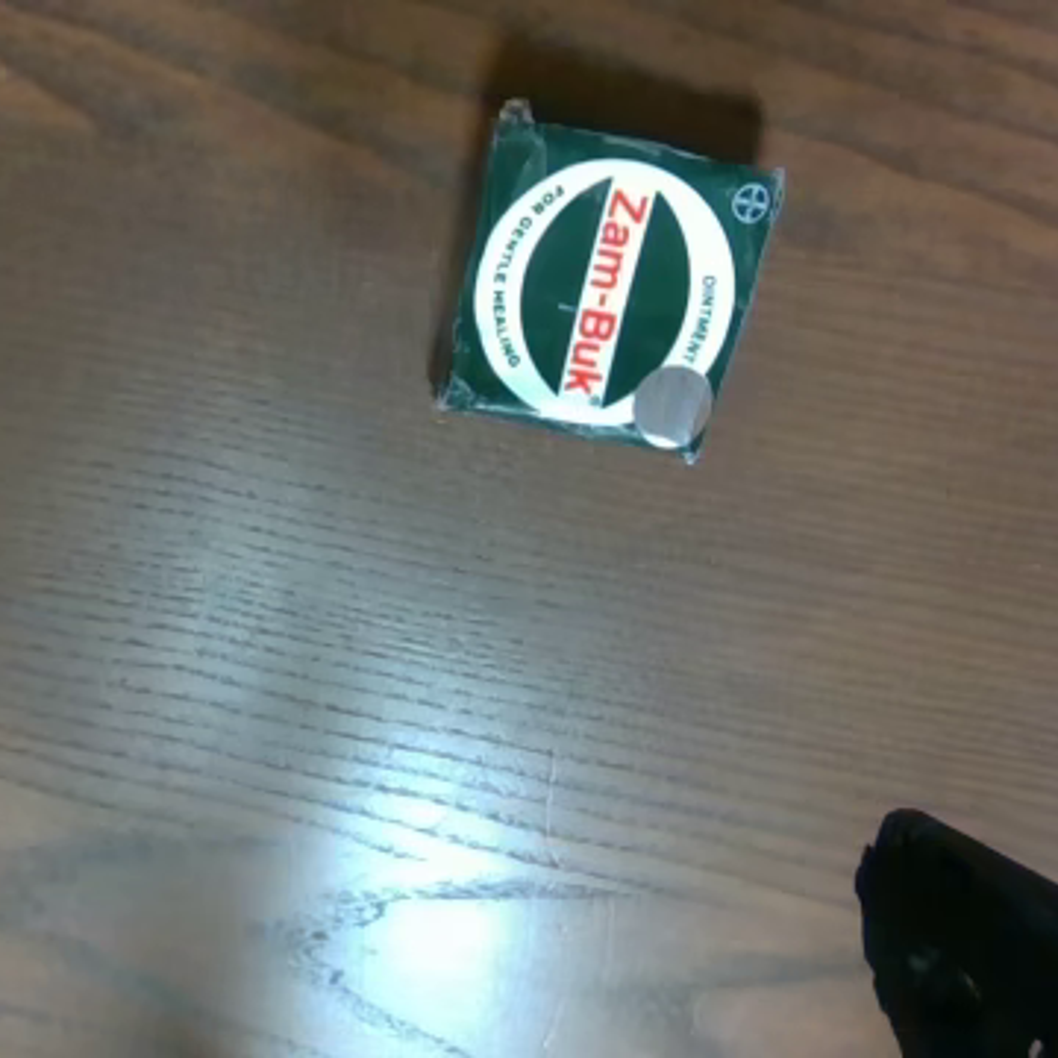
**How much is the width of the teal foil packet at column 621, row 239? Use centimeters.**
6.0cm

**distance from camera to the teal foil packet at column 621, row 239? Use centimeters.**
19.9cm

